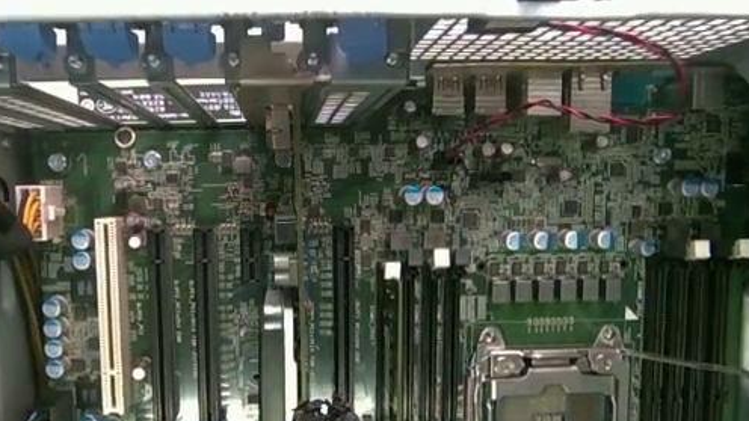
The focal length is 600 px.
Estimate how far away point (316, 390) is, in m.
0.271
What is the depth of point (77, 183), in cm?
26.1
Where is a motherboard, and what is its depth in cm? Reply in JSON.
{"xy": [409, 273], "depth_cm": 25.5}
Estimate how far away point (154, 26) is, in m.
0.147
